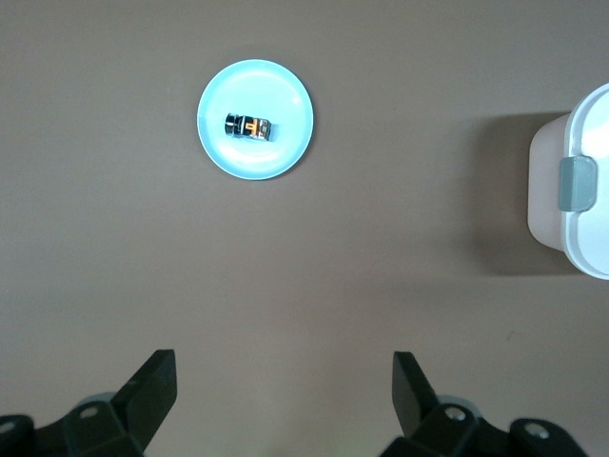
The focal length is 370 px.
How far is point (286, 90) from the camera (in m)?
0.583
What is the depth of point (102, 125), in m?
0.612
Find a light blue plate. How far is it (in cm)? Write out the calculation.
Location: (261, 89)
Edges: (255, 60), (255, 179)
Size in the image = 179 - 60 = 119 px
Real size ≈ 18.5 cm
Distance from the camera = focal length × real size / size in the image = 370 × 18.5 / 119 = 57.5 cm
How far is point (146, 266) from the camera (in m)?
0.636
